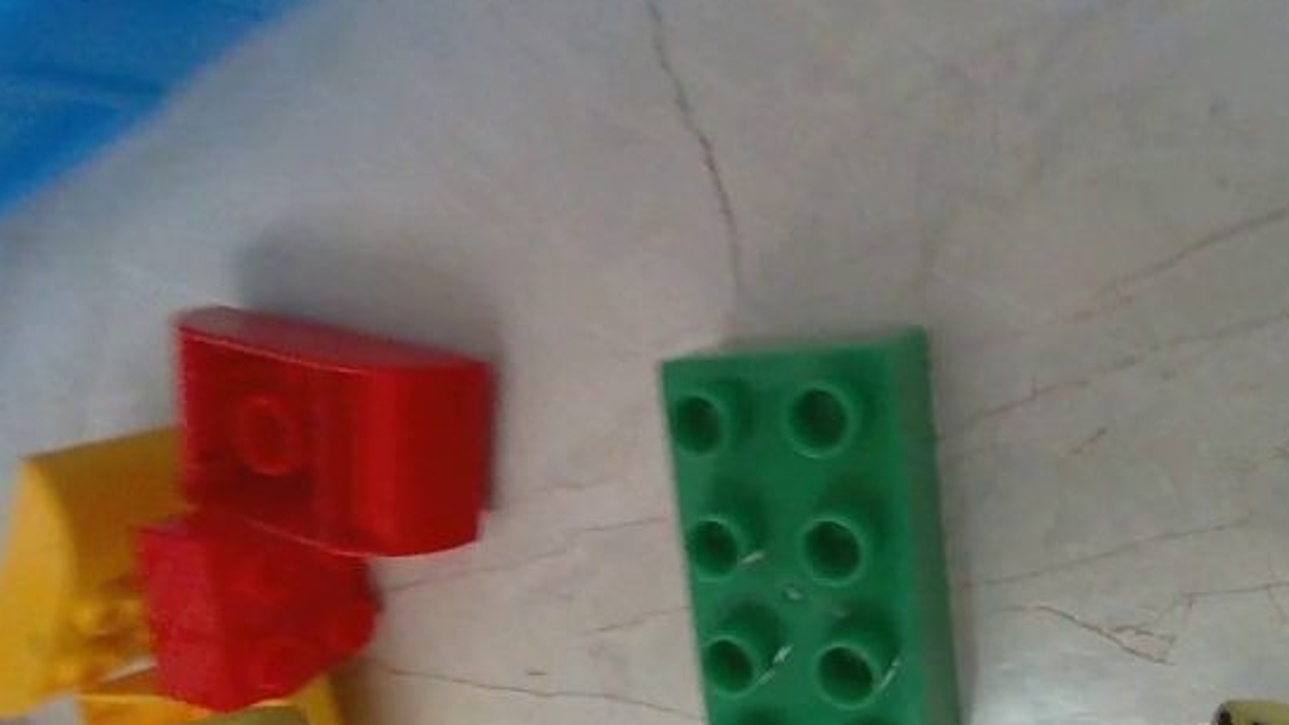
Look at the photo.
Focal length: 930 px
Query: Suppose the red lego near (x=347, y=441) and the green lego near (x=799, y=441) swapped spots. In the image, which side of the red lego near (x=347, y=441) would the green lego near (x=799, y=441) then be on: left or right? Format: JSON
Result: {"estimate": "left"}
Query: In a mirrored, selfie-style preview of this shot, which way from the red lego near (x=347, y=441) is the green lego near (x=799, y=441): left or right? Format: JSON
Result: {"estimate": "left"}
